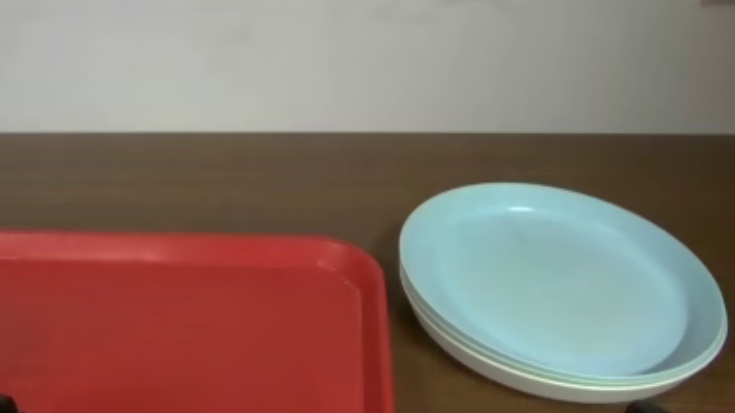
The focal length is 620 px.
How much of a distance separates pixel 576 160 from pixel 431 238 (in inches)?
9.36

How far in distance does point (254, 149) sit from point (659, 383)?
0.394 metres

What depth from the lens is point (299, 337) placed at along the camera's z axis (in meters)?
0.358

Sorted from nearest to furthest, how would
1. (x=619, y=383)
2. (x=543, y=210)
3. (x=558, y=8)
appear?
(x=619, y=383) < (x=543, y=210) < (x=558, y=8)

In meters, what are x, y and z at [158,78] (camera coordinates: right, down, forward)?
(-0.204, -0.125, 0.589)

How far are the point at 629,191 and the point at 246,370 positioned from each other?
358 mm

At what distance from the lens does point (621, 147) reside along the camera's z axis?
1.982 ft

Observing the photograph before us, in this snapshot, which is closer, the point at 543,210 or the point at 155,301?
the point at 155,301

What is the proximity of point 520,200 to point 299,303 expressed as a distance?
17.3cm

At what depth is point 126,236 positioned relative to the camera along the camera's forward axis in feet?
1.365

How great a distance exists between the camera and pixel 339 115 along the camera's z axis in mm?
614

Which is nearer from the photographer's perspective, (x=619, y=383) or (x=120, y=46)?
(x=619, y=383)

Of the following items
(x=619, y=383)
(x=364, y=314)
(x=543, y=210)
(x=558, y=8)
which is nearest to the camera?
(x=619, y=383)

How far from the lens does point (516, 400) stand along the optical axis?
327 millimetres

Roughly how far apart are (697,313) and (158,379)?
0.988ft

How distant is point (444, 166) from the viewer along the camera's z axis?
56.0 cm

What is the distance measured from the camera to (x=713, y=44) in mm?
586

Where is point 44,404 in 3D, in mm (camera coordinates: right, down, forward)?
(-166, 102, 303)

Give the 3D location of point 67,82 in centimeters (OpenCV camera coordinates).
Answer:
(-29.7, -12.3, 58.6)

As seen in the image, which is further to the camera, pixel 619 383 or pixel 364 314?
pixel 364 314

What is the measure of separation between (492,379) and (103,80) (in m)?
0.464

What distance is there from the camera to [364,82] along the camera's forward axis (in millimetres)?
597

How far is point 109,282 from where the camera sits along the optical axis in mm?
392
